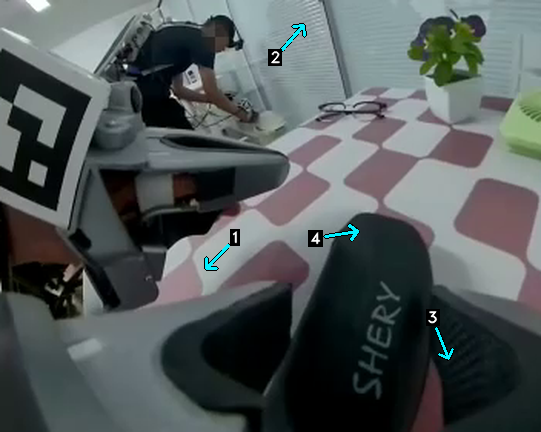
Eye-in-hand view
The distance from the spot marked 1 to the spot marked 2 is 1.299 m.
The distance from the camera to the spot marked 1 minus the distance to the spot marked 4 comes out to 0.132 m.
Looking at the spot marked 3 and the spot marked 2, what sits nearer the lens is the spot marked 3.
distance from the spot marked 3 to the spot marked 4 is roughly 0.077 m
